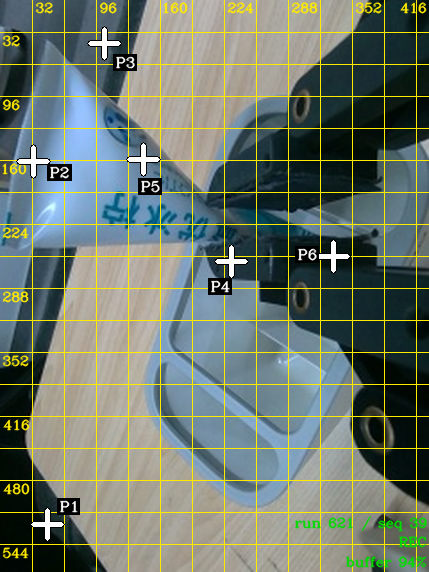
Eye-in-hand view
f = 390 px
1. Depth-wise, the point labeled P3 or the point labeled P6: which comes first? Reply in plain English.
Closer: the point labeled P6
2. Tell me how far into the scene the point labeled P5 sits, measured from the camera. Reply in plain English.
Around 74 mm.
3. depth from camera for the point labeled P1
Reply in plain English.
Estimated at 1345 mm.
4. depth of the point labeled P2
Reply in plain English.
Maybe 64 mm.
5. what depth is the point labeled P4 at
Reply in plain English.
The camera is 91 mm from the point labeled P4.
